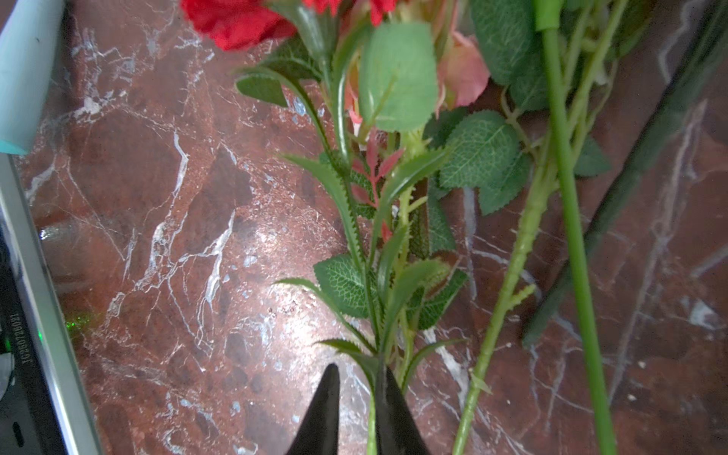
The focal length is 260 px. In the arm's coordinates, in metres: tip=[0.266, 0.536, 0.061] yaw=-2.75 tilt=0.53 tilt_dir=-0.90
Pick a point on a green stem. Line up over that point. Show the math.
Green stem: at (557, 97)
Where the gripper would land: (370, 332)
Offset right in the image ≈ 0.080 m
Offset up in the image ≈ 0.102 m
Image right, in the arm's axes = (cos(yaw), sin(yaw)) = (cos(-2.75), sin(-2.75)) = (-0.924, -0.382)
Image up, in the arm's axes = (-sin(yaw), cos(yaw)) = (0.382, -0.924)
Move = offset right * image right + offset up * image up = 0.080 * (-0.924, -0.382) + 0.102 * (0.382, -0.924) = (-0.035, -0.125) m
New position = tip + move = (0.266, 0.536) + (-0.035, -0.125) = (0.231, 0.411) m
Distance to move = sqrt((-0.035)^2 + (-0.125)^2) = 0.130 m
Lined up already (within 0.02 m)? 0.130 >= 0.02, so no
